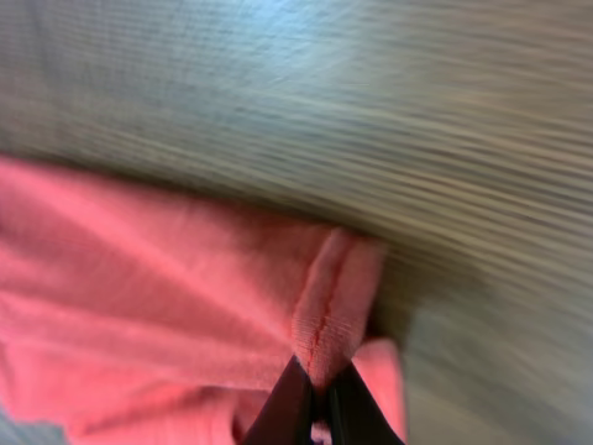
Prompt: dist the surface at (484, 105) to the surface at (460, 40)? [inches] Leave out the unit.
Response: 0.6

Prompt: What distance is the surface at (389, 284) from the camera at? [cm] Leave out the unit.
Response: 11.2

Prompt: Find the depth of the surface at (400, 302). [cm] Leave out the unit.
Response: 11.3

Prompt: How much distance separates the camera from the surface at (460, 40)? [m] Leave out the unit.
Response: 0.081

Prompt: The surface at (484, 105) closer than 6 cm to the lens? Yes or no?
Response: No.

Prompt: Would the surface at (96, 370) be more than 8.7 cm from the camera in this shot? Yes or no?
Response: Yes.

